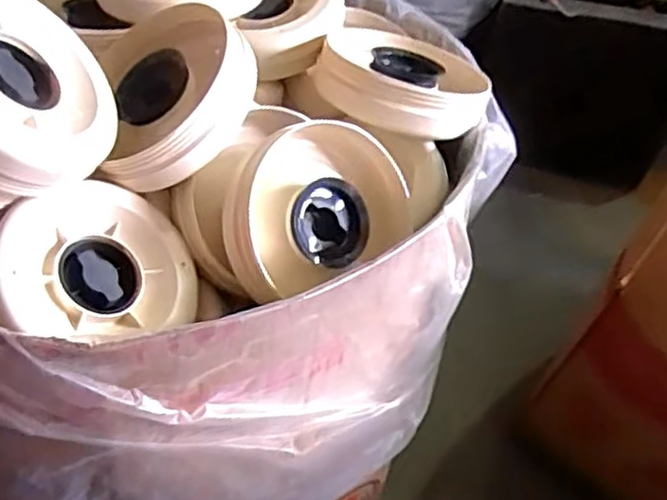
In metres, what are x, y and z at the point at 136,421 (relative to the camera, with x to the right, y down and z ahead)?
(-0.146, 0.127, 0.485)

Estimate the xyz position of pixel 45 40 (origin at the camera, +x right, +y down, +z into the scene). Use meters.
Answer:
(-0.211, -0.153, 0.485)

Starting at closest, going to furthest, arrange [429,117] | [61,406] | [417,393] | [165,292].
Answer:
[61,406]
[165,292]
[429,117]
[417,393]

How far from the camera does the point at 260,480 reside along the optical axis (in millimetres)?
601

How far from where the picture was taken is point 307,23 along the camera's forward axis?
2.192ft

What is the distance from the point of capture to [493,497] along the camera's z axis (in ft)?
3.44

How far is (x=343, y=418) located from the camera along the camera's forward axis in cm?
59.7

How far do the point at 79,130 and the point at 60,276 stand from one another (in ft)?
0.34

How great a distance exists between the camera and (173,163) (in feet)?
1.65

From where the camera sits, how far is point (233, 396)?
0.50m

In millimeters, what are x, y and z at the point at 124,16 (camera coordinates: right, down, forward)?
(-186, -206, 601)

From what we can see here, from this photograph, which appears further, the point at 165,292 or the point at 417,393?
the point at 417,393

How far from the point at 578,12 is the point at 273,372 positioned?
3.971 feet

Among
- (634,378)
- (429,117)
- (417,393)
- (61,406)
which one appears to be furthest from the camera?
(634,378)

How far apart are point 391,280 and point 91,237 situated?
0.751 feet

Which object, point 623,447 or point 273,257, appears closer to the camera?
point 273,257

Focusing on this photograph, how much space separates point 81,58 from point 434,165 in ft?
1.04

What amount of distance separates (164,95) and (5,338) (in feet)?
0.78

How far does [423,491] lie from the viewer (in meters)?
1.08

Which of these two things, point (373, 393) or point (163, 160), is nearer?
point (163, 160)

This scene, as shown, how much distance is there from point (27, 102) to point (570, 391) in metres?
0.76

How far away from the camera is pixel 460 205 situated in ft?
1.86

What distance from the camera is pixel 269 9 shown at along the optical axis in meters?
0.70
